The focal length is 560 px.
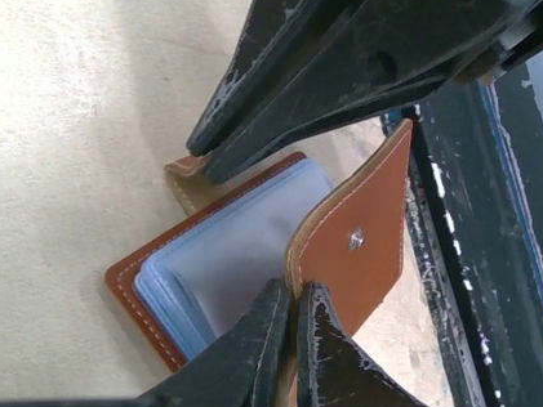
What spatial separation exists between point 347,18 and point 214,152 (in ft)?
0.22

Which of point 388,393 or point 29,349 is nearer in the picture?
point 388,393

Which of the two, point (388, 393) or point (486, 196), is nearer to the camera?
point (388, 393)

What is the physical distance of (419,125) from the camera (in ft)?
0.94

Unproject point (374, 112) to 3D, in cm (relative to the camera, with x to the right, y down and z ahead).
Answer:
(3.3, -2.9, 17.3)

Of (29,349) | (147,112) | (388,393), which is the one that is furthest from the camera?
(147,112)

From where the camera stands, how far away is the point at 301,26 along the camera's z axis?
130mm

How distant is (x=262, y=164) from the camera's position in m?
0.23

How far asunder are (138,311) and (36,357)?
3.2 cm

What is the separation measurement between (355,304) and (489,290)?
0.13 m

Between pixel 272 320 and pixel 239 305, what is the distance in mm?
76

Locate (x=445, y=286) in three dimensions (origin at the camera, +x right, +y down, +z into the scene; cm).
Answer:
(9.0, 4.3, 27.9)

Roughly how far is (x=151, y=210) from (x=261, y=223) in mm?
40

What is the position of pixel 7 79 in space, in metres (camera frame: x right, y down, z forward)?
(-0.085, -0.040, 0.188)

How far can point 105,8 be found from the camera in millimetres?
211

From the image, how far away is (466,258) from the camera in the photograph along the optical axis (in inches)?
11.18

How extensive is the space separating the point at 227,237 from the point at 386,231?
55 millimetres

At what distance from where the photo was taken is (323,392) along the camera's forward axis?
0.08 metres

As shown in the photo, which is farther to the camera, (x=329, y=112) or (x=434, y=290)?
(x=434, y=290)

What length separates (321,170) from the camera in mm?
233

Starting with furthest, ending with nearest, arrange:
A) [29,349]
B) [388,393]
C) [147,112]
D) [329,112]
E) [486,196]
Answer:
[486,196] → [147,112] → [29,349] → [329,112] → [388,393]

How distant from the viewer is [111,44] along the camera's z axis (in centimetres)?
20.9

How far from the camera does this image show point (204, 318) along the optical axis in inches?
7.07
